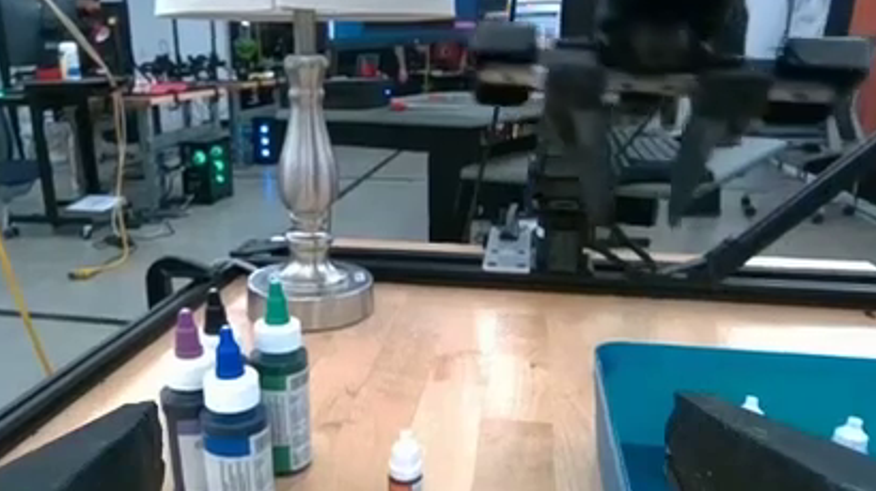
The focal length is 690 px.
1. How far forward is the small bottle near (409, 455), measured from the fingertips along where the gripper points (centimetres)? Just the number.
23.4
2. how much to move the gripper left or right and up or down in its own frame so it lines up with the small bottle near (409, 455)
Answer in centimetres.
right: 2.4, down: 16.1
